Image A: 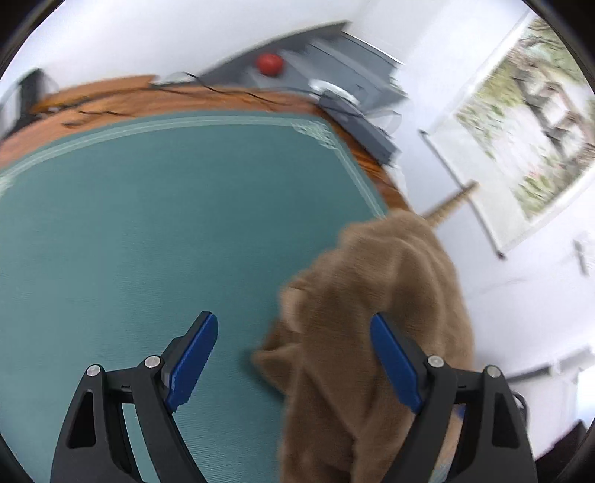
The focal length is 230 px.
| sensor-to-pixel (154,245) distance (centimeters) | 22.2 |
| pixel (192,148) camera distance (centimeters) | 30.0 |
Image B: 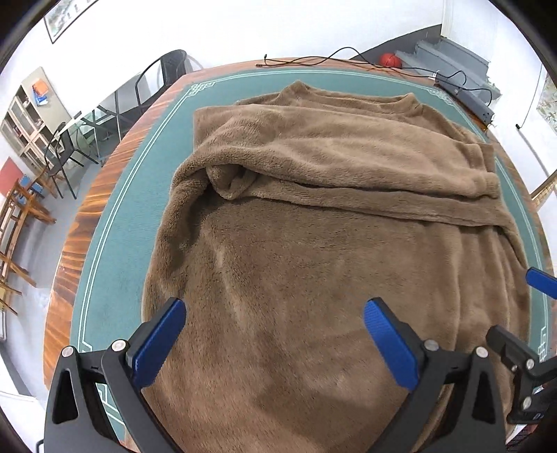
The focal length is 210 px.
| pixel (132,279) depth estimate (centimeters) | 20.8 |
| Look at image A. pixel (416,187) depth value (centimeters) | 120.3 |
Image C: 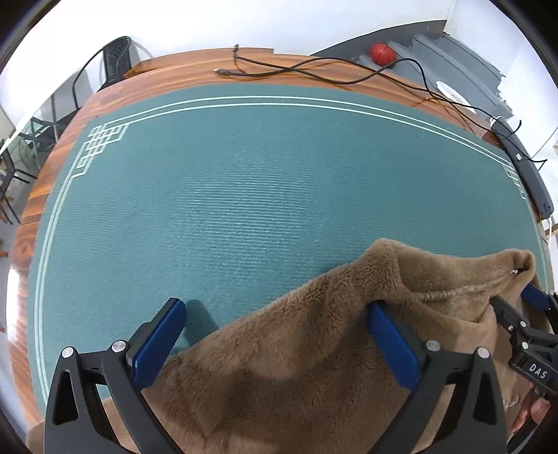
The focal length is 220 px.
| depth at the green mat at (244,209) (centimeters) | 13.1 |
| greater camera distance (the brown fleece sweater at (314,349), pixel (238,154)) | pixel (238,154) |
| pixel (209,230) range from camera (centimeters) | 12.5 |
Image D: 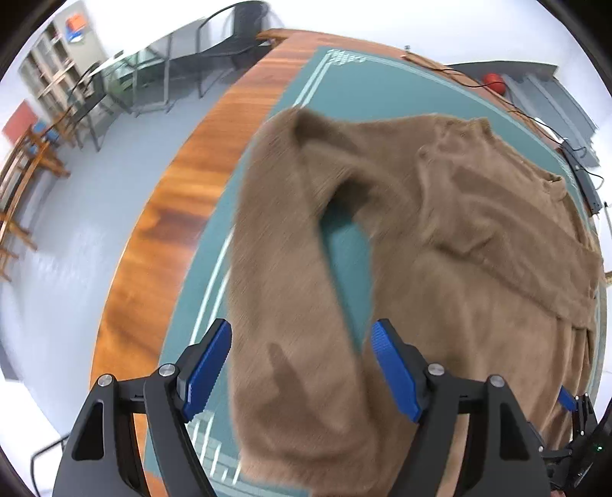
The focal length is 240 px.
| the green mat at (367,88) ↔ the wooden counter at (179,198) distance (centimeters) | 30.2 |
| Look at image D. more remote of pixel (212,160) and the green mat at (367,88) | green mat at (367,88) |
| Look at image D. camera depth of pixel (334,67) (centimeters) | 29.6 |
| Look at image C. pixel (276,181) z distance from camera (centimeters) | 13.9 |
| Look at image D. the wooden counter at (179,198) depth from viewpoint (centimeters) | 21.4 |
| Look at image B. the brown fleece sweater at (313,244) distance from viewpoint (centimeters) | 18.2 |
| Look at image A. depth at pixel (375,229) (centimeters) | 19.2 |
